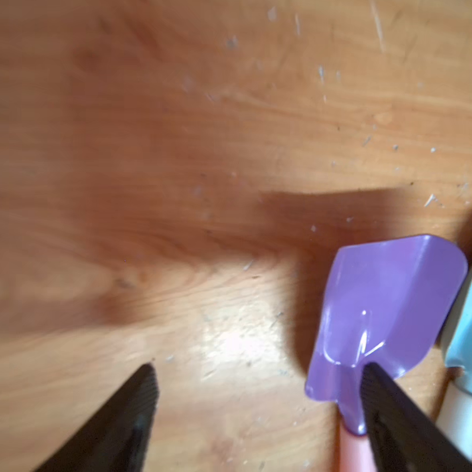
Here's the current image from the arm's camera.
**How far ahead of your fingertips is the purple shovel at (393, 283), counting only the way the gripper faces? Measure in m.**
0.036 m

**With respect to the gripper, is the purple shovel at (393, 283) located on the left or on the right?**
right

